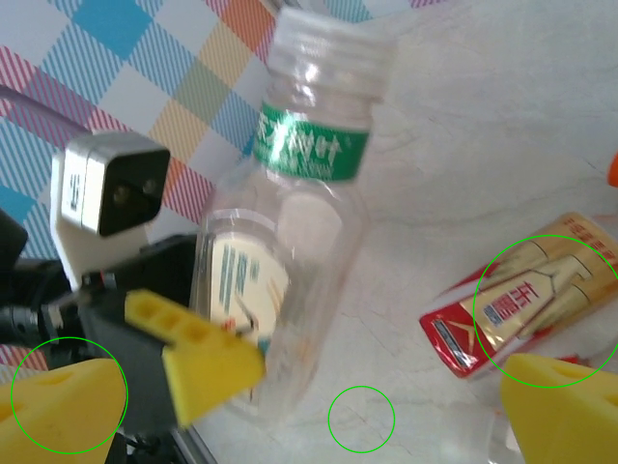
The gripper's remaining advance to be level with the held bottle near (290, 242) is 4.9 cm.
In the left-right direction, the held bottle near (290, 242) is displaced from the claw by 0.7 cm left.
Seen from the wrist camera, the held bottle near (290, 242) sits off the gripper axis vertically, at 1.1 cm up.
